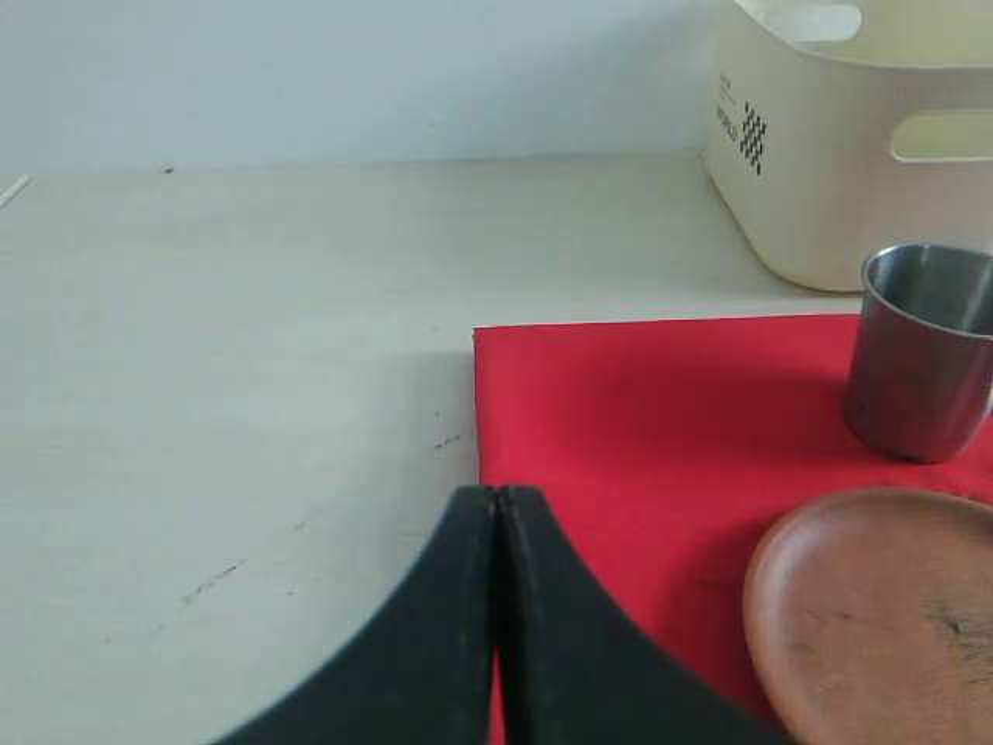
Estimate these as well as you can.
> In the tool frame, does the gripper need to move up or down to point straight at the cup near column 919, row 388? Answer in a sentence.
In the gripper frame, the vertical direction toward the cup near column 919, row 388 is down.
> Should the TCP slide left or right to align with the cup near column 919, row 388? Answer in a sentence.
Horizontally, the cup near column 919, row 388 is offset from the gripper to the right.
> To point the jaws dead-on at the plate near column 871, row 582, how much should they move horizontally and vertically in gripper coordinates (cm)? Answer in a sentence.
The alignment correction needed for the plate near column 871, row 582 in the tool frame is 14.1cm to the right and 11.7cm down.
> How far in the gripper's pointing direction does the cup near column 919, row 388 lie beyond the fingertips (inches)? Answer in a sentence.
Along where the gripper points, the separation between its tips and the cup near column 919, row 388 is 7.7in.
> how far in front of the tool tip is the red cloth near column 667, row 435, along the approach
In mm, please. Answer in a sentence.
To be level with the red cloth near column 667, row 435, the gripper must still advance 224mm.
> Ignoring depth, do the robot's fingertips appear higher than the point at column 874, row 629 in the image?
Yes.
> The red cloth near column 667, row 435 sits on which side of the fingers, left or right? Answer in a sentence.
The side of the gripper that the red cloth near column 667, row 435 is on is the right.
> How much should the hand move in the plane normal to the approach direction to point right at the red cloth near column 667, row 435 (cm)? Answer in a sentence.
The alignment correction needed for the red cloth near column 667, row 435 in the gripper's own frame is 8.1cm to the right and 9.9cm down.
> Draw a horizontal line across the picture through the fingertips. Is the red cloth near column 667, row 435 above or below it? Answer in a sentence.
The red cloth near column 667, row 435 appears above the fingertips in the picture.
